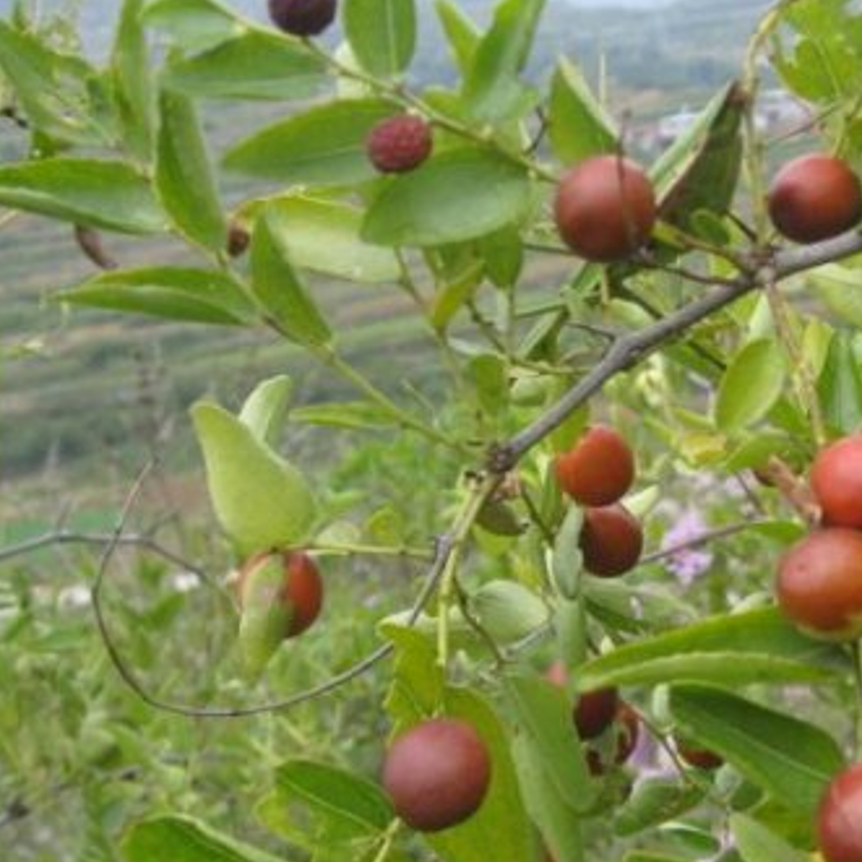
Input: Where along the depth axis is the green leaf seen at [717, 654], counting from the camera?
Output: 37.4 centimetres
